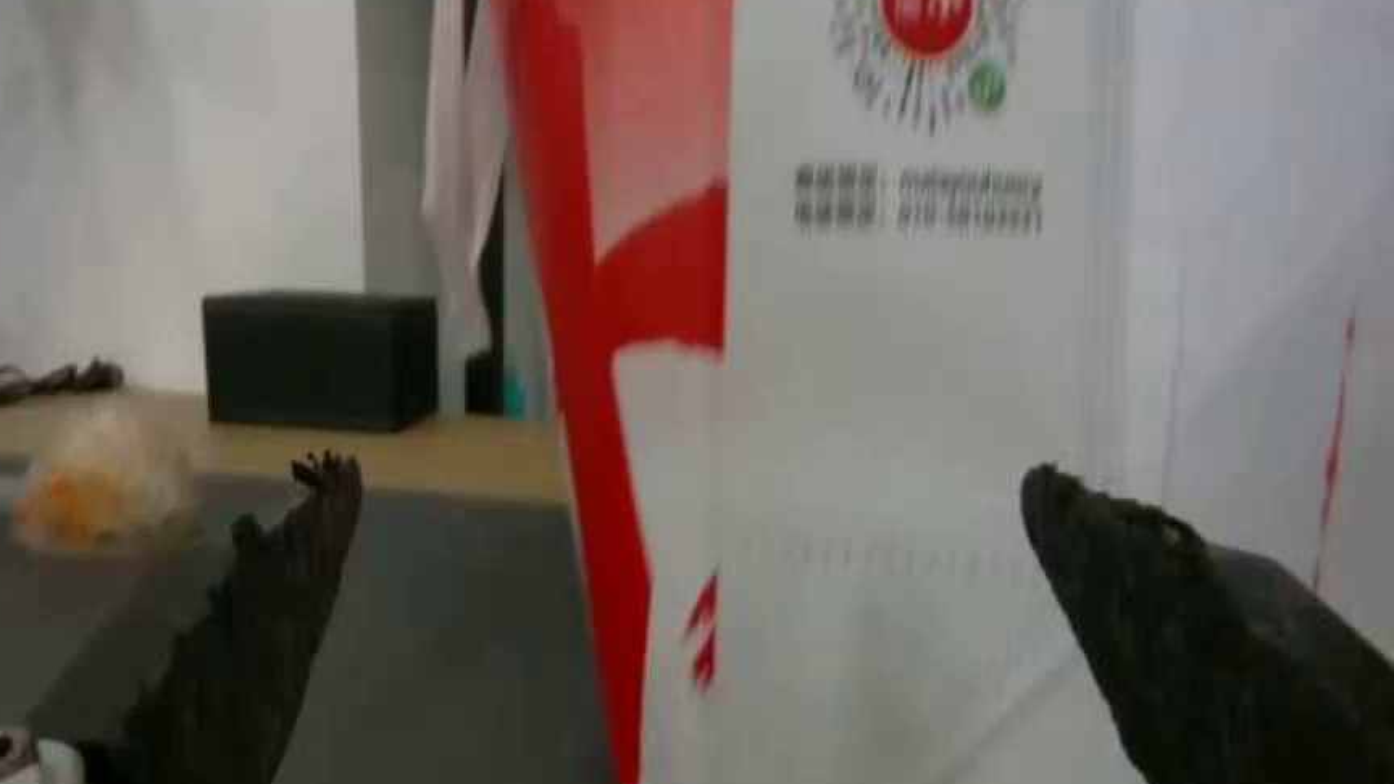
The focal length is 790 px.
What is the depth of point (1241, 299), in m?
0.20
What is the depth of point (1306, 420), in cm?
19.8
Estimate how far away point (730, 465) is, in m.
0.21
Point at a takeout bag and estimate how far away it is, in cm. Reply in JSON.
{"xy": [907, 721], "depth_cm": 21.5}
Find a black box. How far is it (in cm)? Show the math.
Location: (294, 358)
Edge pixels: (205, 362), (436, 362)
Span in pixels = 436 - 205 = 231 px
Real span ≈ 22.5 cm
Distance = focal length × real span / span in pixels = 790 × 22.5 / 231 = 76.9 cm
